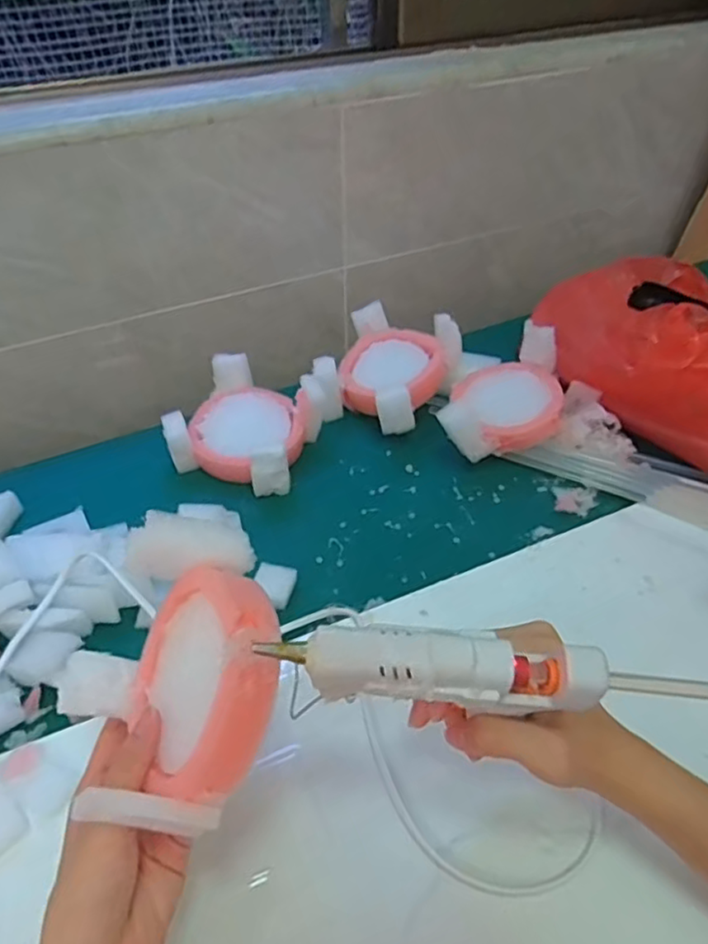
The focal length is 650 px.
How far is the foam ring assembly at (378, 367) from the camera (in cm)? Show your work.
Edge pixels: (313, 363), (458, 363)
True size ≈ 13.8 cm
Size in pixels = 458 - 313 = 145 px
Distance from the camera = focal length * true size / size in pixels = 650 * 13.8 / 145 = 61.9 cm
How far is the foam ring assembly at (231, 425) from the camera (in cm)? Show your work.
Edge pixels: (162, 417), (286, 493)
True size ≈ 13.2 cm
Size in pixels = sqrt((286 - 162)^2 + (493 - 417)^2) = 145 px
Distance from the camera = focal length * true size / size in pixels = 650 * 13.2 / 145 = 59.2 cm
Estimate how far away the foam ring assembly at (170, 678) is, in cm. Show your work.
Edge pixels: (252, 579), (141, 828)
True size ≈ 12.4 cm
Size in pixels = sqrt((252 - 141)^2 + (828 - 579)^2) = 273 px
Distance from the camera = focal length * true size / size in pixels = 650 * 12.4 / 273 = 29.5 cm
